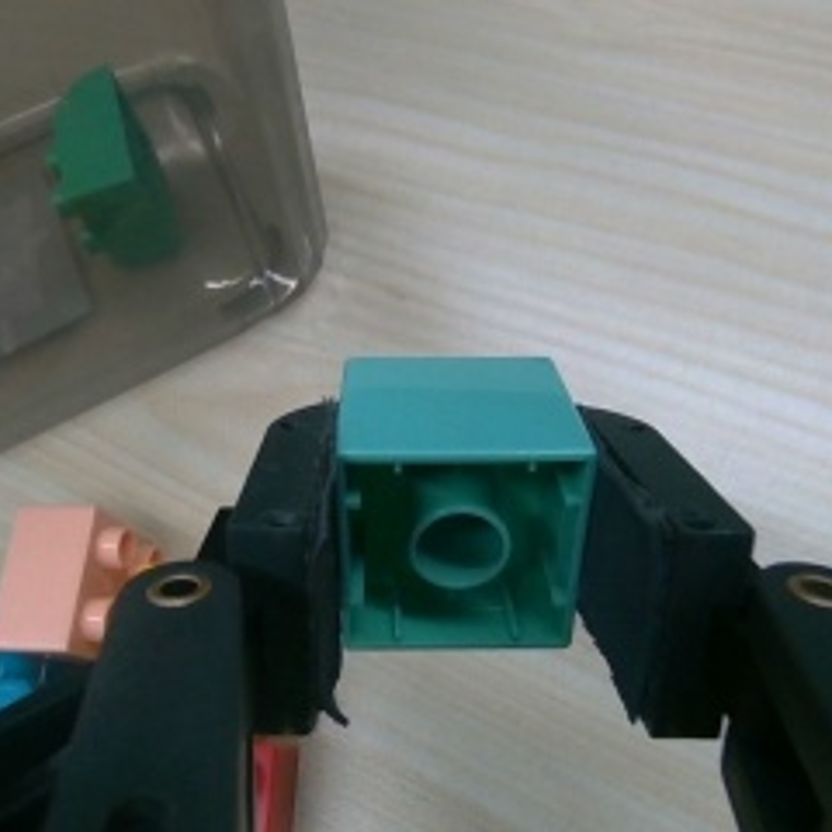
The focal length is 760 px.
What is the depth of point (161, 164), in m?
0.151
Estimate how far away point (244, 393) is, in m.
0.210
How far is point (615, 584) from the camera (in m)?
0.082
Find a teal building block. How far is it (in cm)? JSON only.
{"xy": [466, 452], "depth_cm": 8.5}
